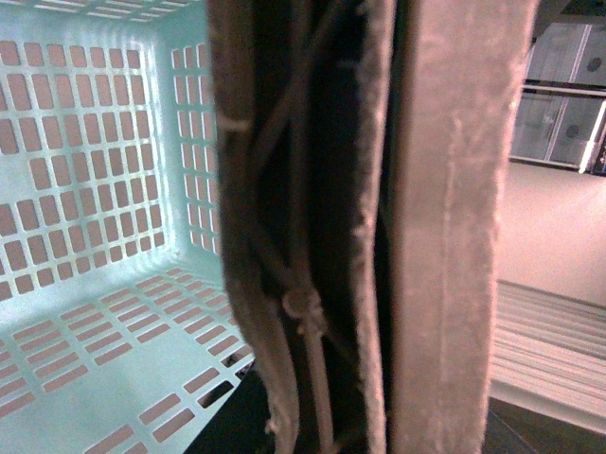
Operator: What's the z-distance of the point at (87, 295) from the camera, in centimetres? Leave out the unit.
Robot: 30.9
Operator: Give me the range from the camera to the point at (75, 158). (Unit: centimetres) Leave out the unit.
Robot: 27.9
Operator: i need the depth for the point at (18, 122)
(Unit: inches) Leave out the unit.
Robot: 9.9
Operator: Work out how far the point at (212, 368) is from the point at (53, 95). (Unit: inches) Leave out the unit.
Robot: 8.5
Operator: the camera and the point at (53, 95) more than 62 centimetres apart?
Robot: no
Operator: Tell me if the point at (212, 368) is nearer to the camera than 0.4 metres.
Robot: yes
